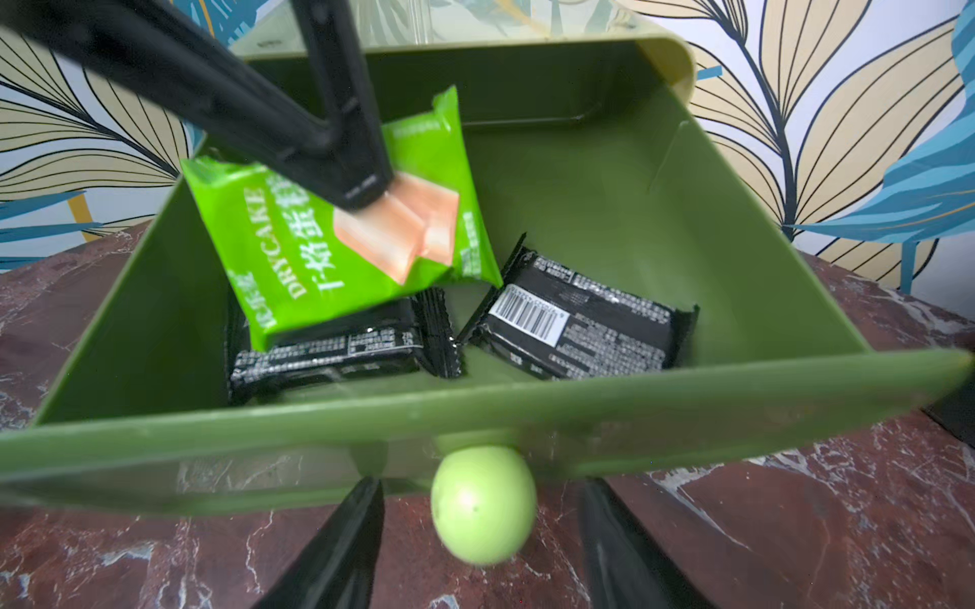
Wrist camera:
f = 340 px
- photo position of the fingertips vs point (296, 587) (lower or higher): higher
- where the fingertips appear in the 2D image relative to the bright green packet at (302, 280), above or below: below
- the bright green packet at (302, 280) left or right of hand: left
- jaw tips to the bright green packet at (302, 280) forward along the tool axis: 2.3 centimetres
